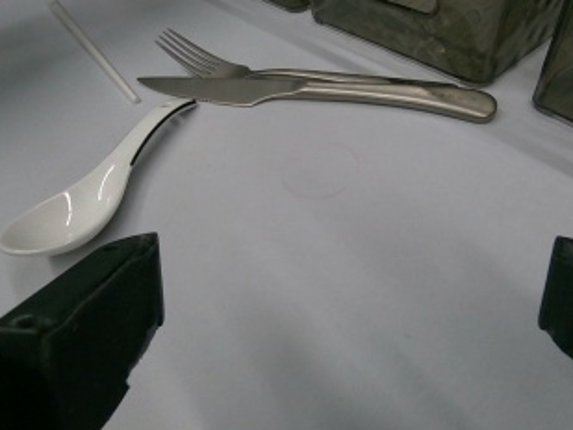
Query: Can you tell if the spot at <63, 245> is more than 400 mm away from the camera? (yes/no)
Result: No
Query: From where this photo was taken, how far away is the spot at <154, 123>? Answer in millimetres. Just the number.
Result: 237
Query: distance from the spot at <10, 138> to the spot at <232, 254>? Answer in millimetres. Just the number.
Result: 195
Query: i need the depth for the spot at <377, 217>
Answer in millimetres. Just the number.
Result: 176
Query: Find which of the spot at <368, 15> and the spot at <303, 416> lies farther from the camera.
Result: spot at <368, 15>
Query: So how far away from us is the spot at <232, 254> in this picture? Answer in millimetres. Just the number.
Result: 179
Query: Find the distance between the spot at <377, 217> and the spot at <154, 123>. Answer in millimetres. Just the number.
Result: 142
